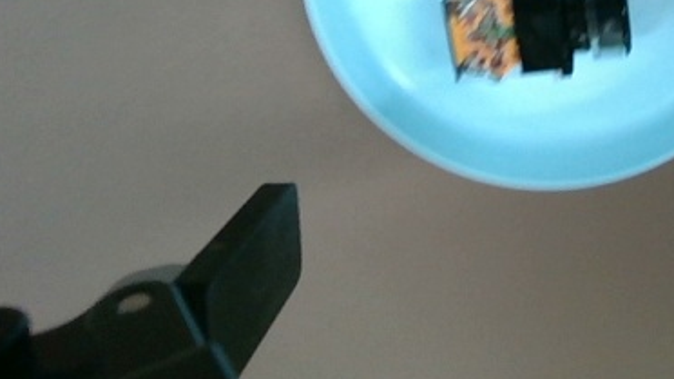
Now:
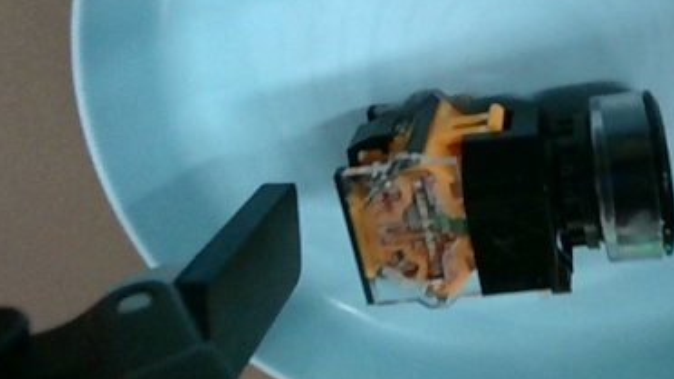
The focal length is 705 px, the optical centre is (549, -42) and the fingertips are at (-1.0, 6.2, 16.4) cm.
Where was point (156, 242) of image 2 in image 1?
[337, 47]
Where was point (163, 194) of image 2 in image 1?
[341, 23]
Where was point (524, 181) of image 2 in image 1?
[545, 7]
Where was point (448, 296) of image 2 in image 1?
[502, 76]
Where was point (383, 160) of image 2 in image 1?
out of view
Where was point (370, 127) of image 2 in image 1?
out of view
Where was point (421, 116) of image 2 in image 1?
out of view
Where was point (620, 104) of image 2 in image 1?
out of view
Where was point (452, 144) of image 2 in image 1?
out of view
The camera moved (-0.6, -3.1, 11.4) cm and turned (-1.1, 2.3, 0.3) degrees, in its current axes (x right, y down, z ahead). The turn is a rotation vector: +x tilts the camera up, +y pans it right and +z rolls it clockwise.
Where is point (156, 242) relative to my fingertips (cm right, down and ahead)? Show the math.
Match in image 1: (337, 47)
Lens distortion: small
Without the rotation = (337, 47) rotated by (1.1, -2.3, -0.3) degrees = (307, 36)
Parallax in y = 36 − 242 = -206 px
Pixels from centre = 36 − (-42) = 78 px
Depth = (focal length × move down − pixels from centre × move ahead) ÷ parallax = (705 × (-3.1) − 78 × 11.4) ÷ (-206) = (-2185.5 − 889.2) ÷ (-206) = -3074.7 ÷ (-206) = 14.9 cm
Right of the camera = (x − centre x) × depth ÷ focal length = (156 − 549) × 14.9 ÷ 705 = -8.3 cm
Down from the camera = (y − centre y) × depth ÷ focal length = (242 − (-42)) × 14.9 ÷ 705 = 6.0 cm
Offset = (right, down, depth) − fingertips = (-8.3, 6.0, 14.9) − (-1.0, 6.2, 16.4) = (-7.3, -0.2, -1.5) cm
Between the fingers? no
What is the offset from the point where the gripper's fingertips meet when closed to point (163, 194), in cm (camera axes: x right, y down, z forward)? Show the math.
Match in image 1: (341, 23)
Lens distortion: small
Without the rotation = (341, 23) rotated by (1.1, -2.3, -0.3) degrees = (311, 11)
Parallax in y = 11 − 194 = -183 px
Pixels from centre = 11 − (-42) = 53 px
Depth = (focal length × move down − pixels from centre × move ahead) ÷ parallax = (705 × (-3.1) − 53 × 11.4) ÷ (-183) = (-2185.5 − 604.2) ÷ (-183) = -2789.7 ÷ (-183) = 15.2 cm
Right of the camera = (x − centre x) × depth ÷ focal length = (163 − 549) × 15.2 ÷ 705 = -8.3 cm
Down from the camera = (y − centre y) × depth ÷ focal length = (194 − (-42)) × 15.2 ÷ 705 = 5.1 cm
Offset = (right, down, depth) − fingertips = (-8.3, 5.1, 15.2) − (-1.0, 6.2, 16.4) = (-7.3, -1.1, -1.2) cm
Between the fingers? no
